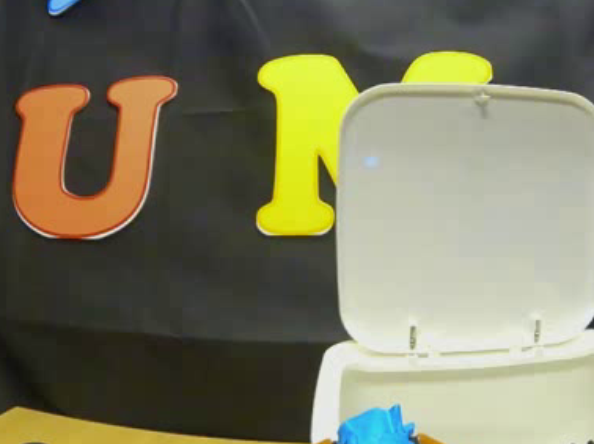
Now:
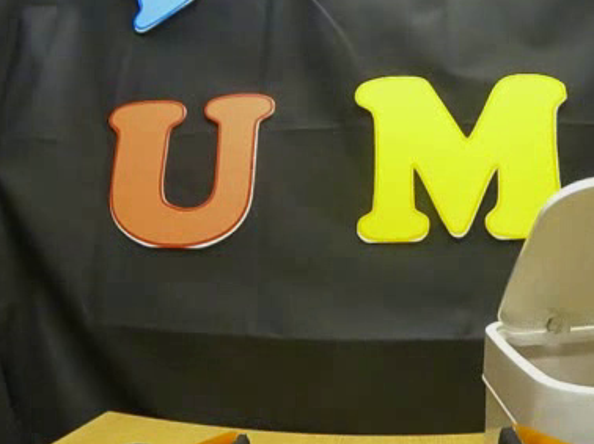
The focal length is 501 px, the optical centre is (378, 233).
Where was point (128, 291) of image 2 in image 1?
[28, 282]
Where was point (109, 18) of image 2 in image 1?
[26, 1]
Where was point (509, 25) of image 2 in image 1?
[434, 0]
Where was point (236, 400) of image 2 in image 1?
[135, 400]
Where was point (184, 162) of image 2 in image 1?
[85, 148]
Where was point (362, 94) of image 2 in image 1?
[265, 75]
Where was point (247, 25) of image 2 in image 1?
[158, 5]
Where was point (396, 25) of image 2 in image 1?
[309, 2]
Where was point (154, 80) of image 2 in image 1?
[63, 64]
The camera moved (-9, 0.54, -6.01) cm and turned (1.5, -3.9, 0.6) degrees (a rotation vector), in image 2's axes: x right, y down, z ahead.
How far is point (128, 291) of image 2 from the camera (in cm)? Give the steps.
Match in image 1: (28, 282)
Lens distortion: too large to triangulate
Depth ≈ 72.6 cm
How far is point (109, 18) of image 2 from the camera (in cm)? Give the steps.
Match in image 1: (26, 1)
Lens distortion: too large to triangulate
Depth ≈ 75.0 cm
